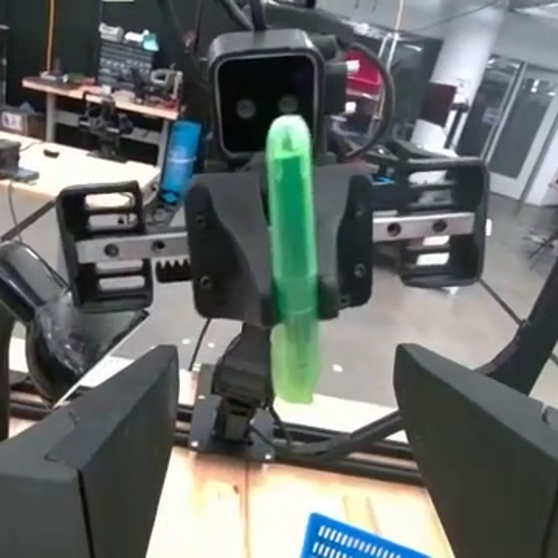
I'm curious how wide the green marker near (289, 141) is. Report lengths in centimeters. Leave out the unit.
1.1

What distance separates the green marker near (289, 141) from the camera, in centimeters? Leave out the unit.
12.3

